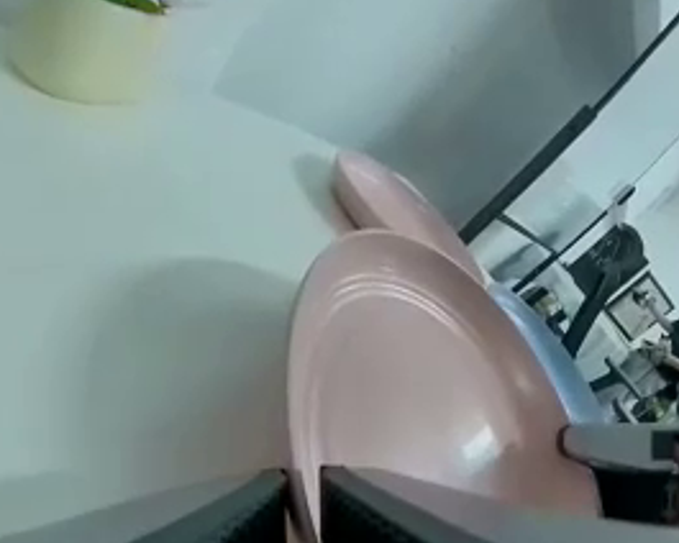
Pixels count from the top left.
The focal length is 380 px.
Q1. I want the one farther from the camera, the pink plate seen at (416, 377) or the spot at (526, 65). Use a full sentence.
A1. Ranking the pink plate seen at (416, 377) and the spot at (526, 65) by depth, the farther comes out as the spot at (526, 65).

